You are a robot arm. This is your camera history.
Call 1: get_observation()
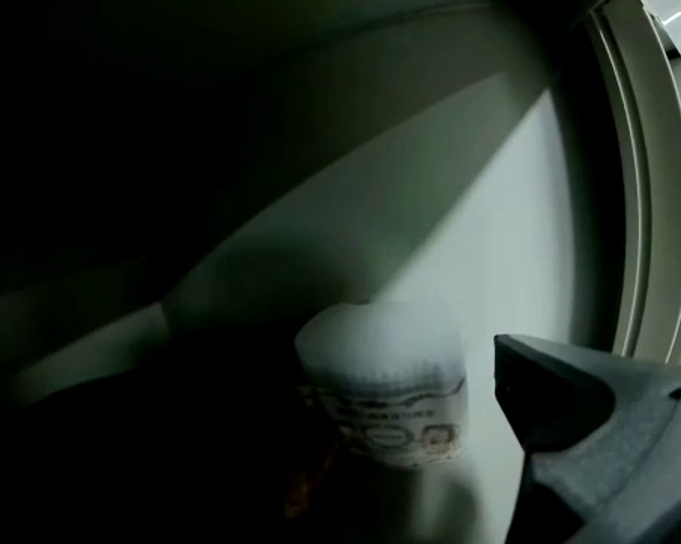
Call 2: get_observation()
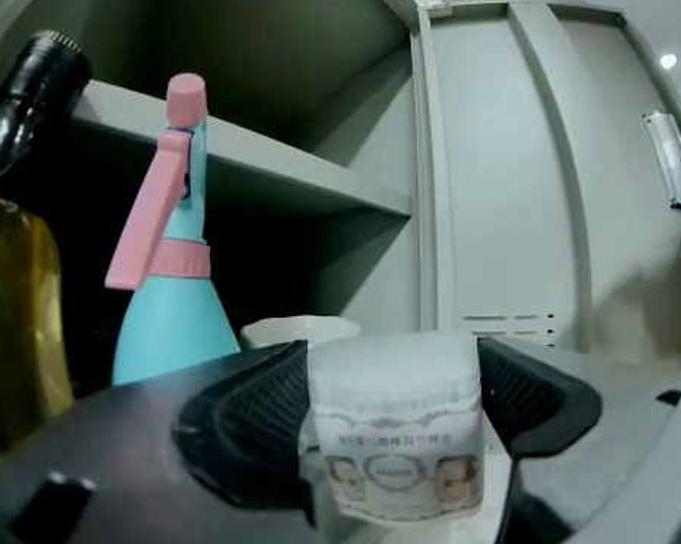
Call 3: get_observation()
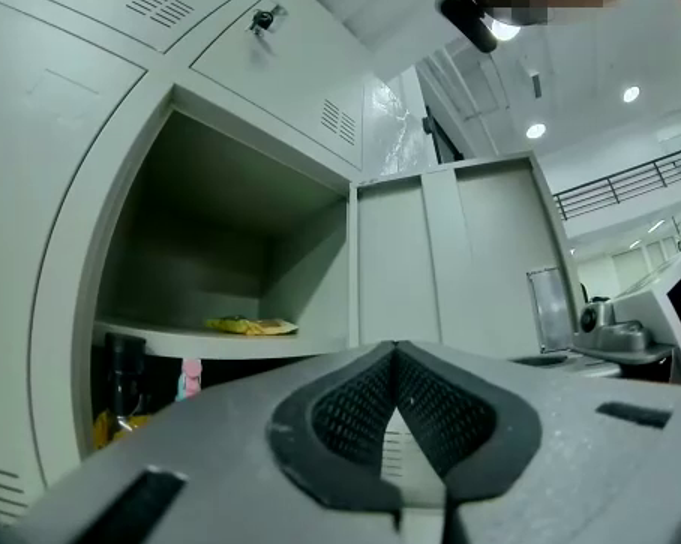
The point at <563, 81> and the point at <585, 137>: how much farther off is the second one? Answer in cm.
86
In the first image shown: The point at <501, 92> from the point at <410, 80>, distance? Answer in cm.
5
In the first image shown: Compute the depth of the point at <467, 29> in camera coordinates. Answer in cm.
7
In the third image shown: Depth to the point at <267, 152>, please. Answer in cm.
24
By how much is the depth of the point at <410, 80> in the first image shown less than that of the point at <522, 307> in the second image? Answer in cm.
4
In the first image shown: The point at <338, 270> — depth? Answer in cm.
14
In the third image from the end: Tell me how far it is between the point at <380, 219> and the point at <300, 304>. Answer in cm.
8
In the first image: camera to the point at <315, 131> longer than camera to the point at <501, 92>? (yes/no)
yes
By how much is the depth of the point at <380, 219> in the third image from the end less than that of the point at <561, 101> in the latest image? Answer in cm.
237
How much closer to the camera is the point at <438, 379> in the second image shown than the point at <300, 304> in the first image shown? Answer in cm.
9
